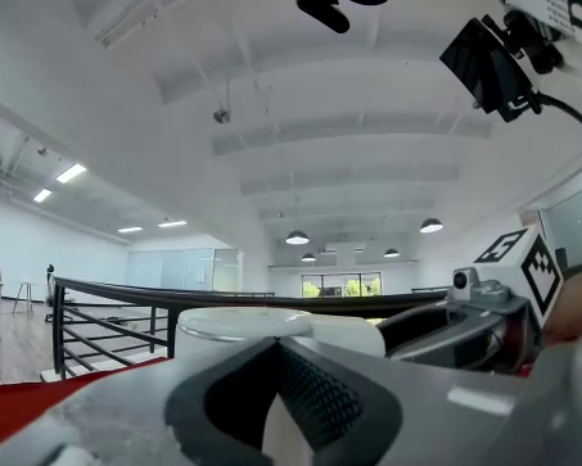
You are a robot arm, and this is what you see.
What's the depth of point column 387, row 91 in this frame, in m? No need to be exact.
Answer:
It's about 2.27 meters away.
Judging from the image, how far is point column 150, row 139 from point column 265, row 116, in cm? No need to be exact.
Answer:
Close to 169 centimeters.
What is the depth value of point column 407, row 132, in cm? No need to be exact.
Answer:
I'd estimate 282 centimeters.
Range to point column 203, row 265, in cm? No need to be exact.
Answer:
Estimated at 523 centimeters.
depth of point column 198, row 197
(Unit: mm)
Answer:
Maybe 3029 millimeters.
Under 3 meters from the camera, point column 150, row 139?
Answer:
yes
